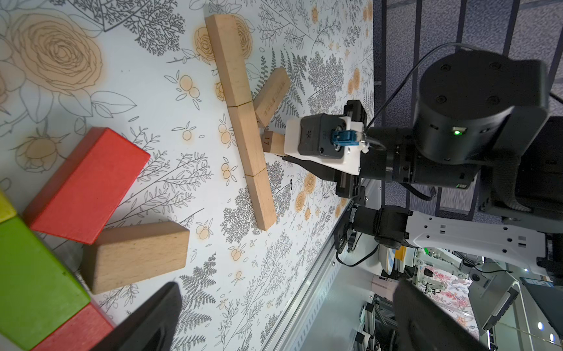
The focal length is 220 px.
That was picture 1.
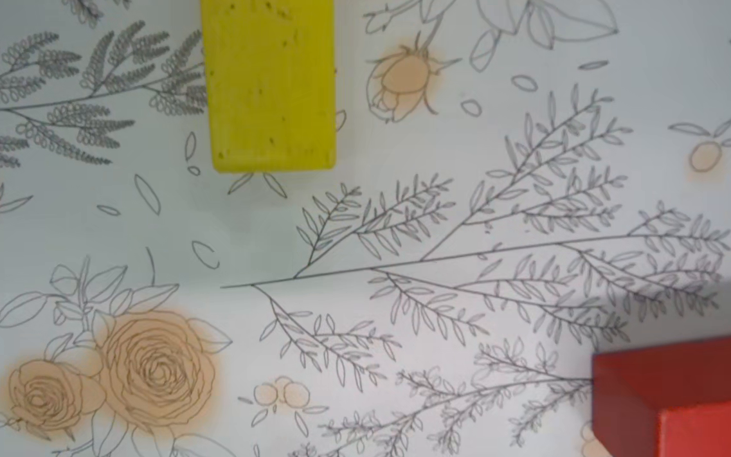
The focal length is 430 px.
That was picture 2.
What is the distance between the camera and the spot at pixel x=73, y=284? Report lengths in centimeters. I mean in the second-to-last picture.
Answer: Around 12.5 cm.
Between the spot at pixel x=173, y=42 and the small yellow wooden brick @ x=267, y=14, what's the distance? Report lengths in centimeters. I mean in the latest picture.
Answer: About 4.2 cm apart.
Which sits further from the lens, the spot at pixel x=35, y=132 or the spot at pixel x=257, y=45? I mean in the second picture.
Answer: The spot at pixel x=35, y=132 is the farther one.
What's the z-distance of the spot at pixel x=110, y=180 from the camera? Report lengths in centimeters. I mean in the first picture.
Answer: It's roughly 13.2 cm from the lens.
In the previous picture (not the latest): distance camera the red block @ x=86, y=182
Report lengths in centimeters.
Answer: Close to 12.3 cm.
